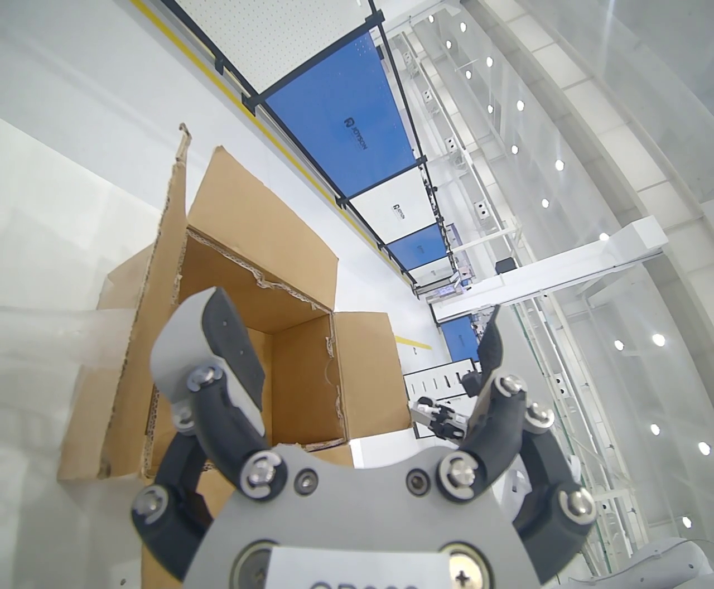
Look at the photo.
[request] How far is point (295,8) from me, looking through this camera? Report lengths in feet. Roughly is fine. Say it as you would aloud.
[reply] five feet
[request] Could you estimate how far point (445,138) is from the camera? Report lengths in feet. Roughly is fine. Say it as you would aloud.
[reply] eighteen feet
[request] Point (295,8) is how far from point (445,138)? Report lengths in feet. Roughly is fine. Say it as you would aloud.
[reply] sixteen feet
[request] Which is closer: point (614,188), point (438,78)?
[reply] point (614,188)
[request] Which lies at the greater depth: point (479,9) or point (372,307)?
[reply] point (479,9)
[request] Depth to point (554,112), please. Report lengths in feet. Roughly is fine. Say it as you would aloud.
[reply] fifteen feet
